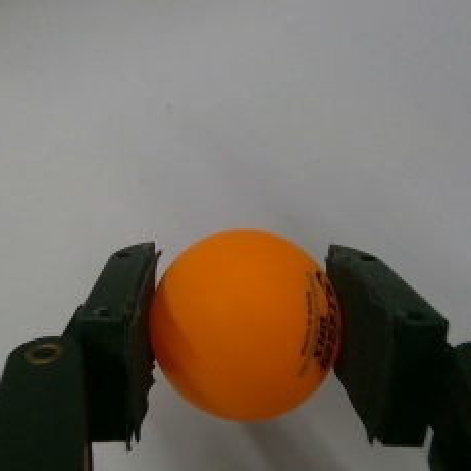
Is the orange ball seen at column 243, row 310's width under 13 mm? Answer: no
camera to the orange ball seen at column 243, row 310 distance pls
I need it in mm. Answer: approx. 69 mm
